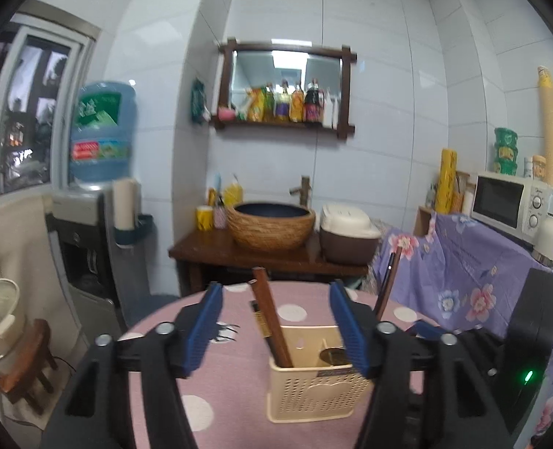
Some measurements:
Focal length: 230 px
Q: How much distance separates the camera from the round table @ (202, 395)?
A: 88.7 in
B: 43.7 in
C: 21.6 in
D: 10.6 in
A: D
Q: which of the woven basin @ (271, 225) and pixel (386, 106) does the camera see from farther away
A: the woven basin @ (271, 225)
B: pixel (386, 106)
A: B
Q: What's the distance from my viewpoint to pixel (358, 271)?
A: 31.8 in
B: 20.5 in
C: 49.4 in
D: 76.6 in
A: A
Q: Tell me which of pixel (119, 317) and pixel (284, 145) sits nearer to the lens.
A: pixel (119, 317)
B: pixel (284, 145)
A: A
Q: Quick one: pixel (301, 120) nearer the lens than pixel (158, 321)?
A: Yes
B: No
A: B
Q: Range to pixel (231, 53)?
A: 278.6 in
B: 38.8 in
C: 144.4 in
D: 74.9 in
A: B
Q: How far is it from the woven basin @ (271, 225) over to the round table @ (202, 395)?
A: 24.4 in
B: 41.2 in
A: A
